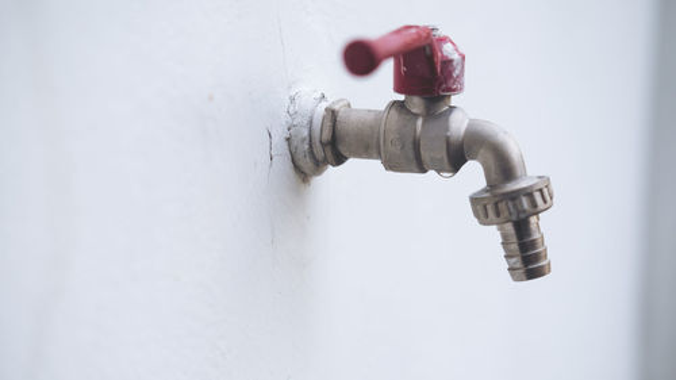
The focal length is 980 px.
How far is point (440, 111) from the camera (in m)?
0.380
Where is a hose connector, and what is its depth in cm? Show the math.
Location: (518, 222)
Edge pixels: (507, 183), (532, 279)
Span in pixels = √((532 - 507)² + (279 - 183)²) = 99 px
True span ≈ 3.7 cm
Distance from the camera = focal length · true span / span in pixels = 980 · 3.7 / 99 = 36.6 cm
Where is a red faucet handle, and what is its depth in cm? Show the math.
Location: (411, 60)
Edge pixels: (345, 48), (464, 70)
Span in pixels = √((464 - 345)² + (70 - 48)²) = 121 px
True span ≈ 4.6 cm
Distance from the camera = focal length · true span / span in pixels = 980 · 4.6 / 121 = 37.3 cm
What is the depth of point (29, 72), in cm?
29.8
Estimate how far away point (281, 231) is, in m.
0.410
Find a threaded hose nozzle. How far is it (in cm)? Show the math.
Location: (525, 249)
Edge pixels: (517, 221), (533, 279)
Span in pixels = √((533 - 517)² + (279 - 221)²) = 60 px
True span ≈ 2.3 cm
Distance from the camera = focal length · true span / span in pixels = 980 · 2.3 / 60 = 37.6 cm
